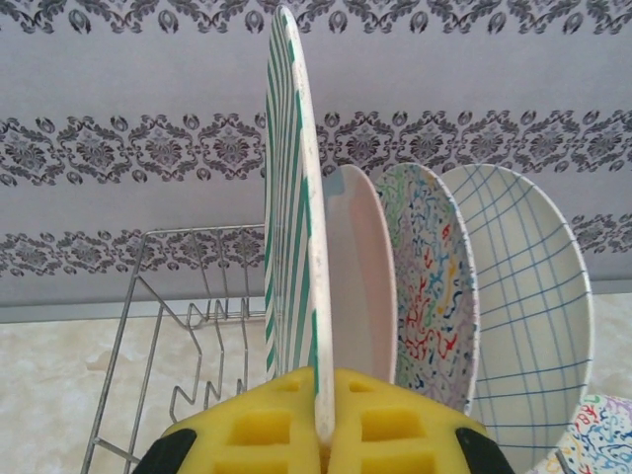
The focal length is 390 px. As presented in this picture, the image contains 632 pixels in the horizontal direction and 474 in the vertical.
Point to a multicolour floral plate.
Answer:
(430, 286)

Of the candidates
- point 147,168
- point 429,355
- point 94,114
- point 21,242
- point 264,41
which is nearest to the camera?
point 429,355

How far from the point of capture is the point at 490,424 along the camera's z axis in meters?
0.280

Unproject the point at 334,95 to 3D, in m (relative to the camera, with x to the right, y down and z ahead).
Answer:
(0.015, -0.120, 0.318)

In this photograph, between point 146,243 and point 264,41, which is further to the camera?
point 146,243

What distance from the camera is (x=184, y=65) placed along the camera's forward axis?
292 millimetres

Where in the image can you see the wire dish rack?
(188,296)

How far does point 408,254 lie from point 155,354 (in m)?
0.303

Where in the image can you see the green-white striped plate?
(288, 197)

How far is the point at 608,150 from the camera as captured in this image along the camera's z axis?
37.9 centimetres

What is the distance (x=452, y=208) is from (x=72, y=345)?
1.415 ft

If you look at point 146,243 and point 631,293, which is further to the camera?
point 631,293

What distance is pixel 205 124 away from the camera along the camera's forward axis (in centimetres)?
32.9

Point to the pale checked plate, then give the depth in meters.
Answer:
(523, 296), 0.266 meters

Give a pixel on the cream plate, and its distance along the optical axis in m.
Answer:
[360, 286], 0.255 m

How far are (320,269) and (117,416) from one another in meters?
0.407

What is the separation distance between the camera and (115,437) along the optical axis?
37.1 cm

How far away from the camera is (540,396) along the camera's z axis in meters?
0.245

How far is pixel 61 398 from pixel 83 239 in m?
0.165

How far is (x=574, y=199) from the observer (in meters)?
0.426

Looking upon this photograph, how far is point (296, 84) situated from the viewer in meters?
0.091

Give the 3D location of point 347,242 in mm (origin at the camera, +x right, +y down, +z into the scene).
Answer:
(23, 1, 290)
